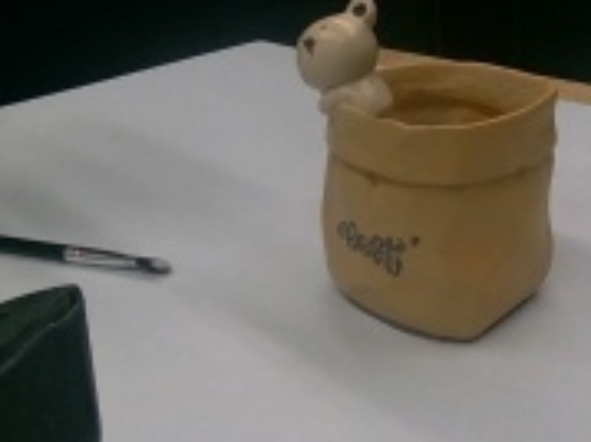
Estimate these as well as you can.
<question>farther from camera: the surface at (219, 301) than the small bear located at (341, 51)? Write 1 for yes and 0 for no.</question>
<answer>1</answer>
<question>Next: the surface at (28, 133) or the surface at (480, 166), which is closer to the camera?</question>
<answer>The surface at (480, 166).</answer>
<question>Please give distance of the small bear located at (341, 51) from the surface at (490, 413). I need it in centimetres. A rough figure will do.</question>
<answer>12 cm.</answer>
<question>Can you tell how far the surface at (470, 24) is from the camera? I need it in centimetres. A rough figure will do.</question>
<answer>153 cm.</answer>
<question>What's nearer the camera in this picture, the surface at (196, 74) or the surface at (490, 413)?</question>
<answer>The surface at (490, 413).</answer>
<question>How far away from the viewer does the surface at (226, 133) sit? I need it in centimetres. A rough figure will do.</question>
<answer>47 cm.</answer>
